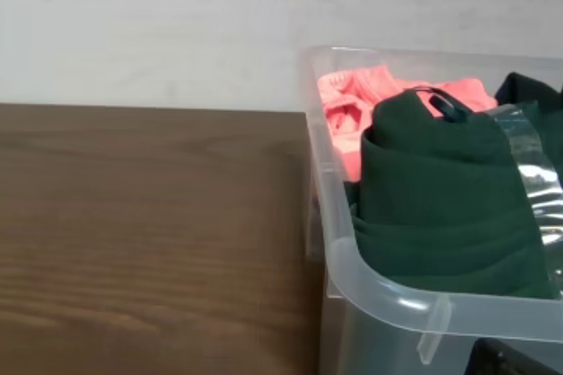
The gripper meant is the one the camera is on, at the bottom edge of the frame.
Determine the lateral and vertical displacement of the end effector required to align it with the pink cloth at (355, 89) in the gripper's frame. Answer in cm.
right 10.6 centimeters, down 2.7 centimeters
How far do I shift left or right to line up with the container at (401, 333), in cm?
right 6.4 centimeters
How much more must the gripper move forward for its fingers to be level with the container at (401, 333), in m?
roughly 0.060 meters
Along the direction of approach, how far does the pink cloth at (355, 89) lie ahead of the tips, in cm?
roughly 29.4 centimeters
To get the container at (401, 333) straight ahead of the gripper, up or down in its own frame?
down
